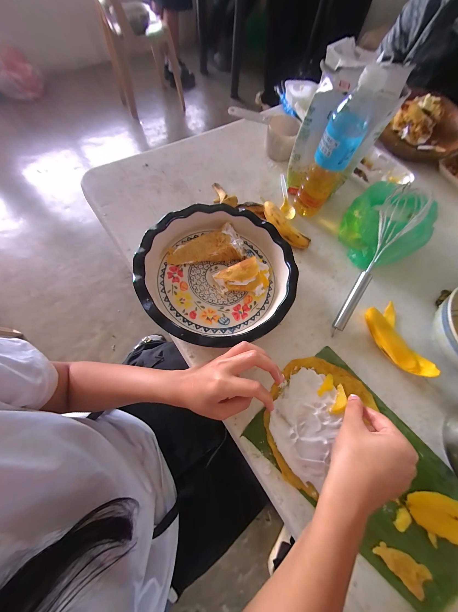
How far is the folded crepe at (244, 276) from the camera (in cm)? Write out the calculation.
Endpoints: (213, 276), (269, 276)
Real size ≈ 9.8 cm
Apparent size = 269 - 213 = 56 px
Focal length ≈ 200 px
Depth = focal length · real size / apparent size = 200 · 9.8 / 56 = 35.0 cm
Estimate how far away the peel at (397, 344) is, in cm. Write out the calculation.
Endpoints: (373, 307), (421, 376)
Real size ≈ 14.1 cm
Apparent size = √((421 - 373)² + (376 - 307)²) = 84 px
Depth = focal length · real size / apparent size = 200 · 14.1 / 84 = 33.6 cm
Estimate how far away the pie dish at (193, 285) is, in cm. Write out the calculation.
Endpoints: (132, 275), (298, 275)
Real size ≈ 28.0 cm
Apparent size = 298 - 132 = 166 px
Depth = focal length · real size / apparent size = 200 · 28.0 / 166 = 33.7 cm
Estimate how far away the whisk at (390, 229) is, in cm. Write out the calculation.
Endpoints: (430, 196), (332, 333)
Real size ≈ 27.9 cm
Apparent size = √((430 - 332)² + (333 - 196)²) = 168 px
Depth = focal length · real size / apparent size = 200 · 27.9 / 168 = 33.2 cm
